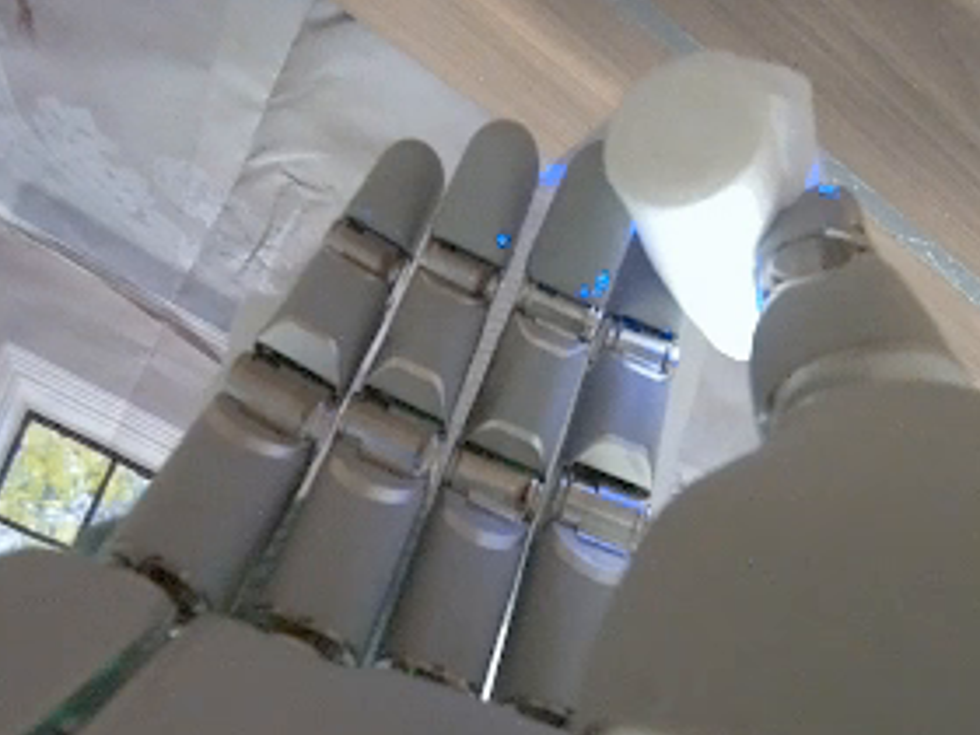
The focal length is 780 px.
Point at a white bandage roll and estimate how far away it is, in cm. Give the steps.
Pixel: (712, 152)
Edges: (602, 156), (770, 217)
Size in pixels = √((770 - 602)² + (217 - 156)²) = 179 px
Real size ≈ 2.4 cm
Distance from the camera = focal length × real size / size in pixels = 780 × 2.4 / 179 = 10.5 cm
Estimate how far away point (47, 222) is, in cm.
45.5
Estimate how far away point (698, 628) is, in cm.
5.3
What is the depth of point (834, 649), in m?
0.05
